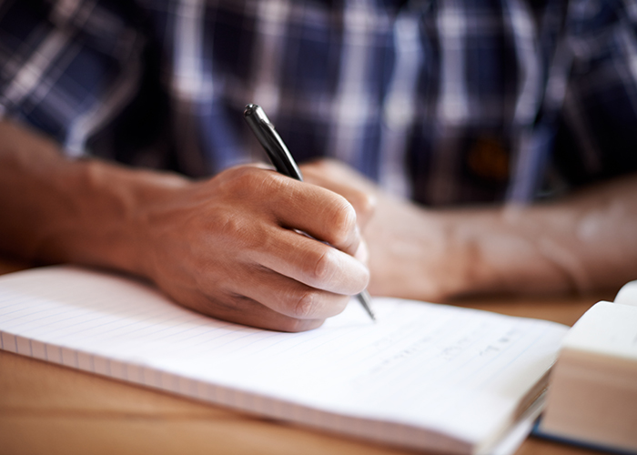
[request] Distance of the black pen near (x=283, y=161) from the lens?
A: 7.0 in
B: 12.7 in
C: 2.1 in
D: 3.8 in
[reply] B
[request] Can you estimate how wide the black pen near (x=283, y=161) actually is?
[reply] 0.4 in
